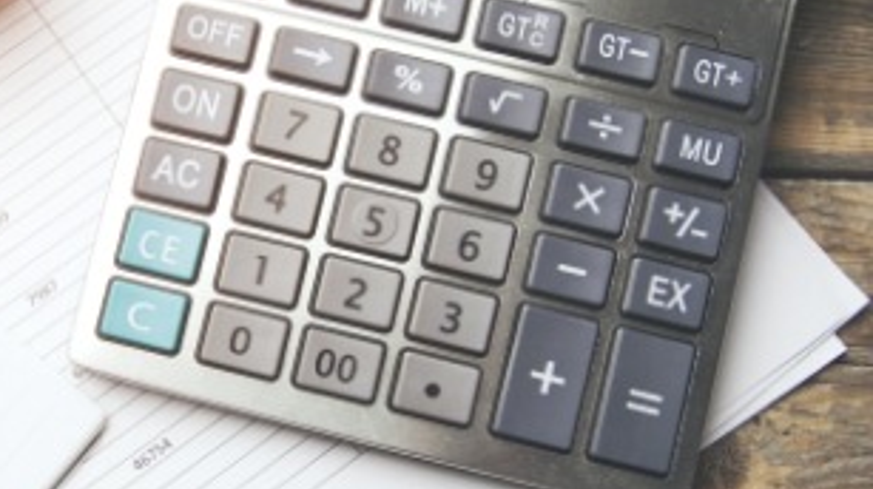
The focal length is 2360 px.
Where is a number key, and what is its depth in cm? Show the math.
Position in the image: (356, 294)
Opposite edges: (319, 282), (396, 302)
Apparent size = sqrt((396 - 319)^2 + (302 - 282)^2) = 80 px
Actual size: about 1.7 cm
Depth = focal length * actual size / apparent size = 2360 * 1.7 / 80 = 50.1 cm
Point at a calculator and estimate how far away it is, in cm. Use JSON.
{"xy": [473, 41], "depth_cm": 51.8}
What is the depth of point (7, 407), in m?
0.53
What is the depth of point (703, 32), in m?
0.52
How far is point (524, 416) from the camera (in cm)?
50.8
